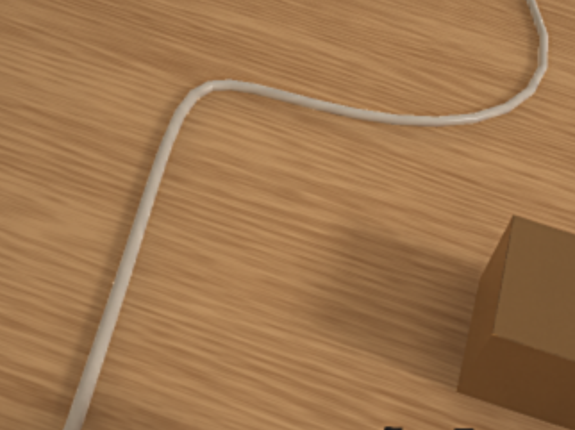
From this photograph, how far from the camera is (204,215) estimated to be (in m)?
0.207

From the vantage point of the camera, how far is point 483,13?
299 millimetres

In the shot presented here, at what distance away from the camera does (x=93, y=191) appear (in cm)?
20.9

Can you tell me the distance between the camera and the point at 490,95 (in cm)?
26.0

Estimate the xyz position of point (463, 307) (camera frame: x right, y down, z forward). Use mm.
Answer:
(52, 28, 190)

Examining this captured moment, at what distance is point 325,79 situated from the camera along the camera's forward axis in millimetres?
256

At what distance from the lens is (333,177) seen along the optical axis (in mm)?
222

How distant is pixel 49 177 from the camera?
8.33 inches

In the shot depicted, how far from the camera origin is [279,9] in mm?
284

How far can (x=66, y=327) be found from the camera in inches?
6.98
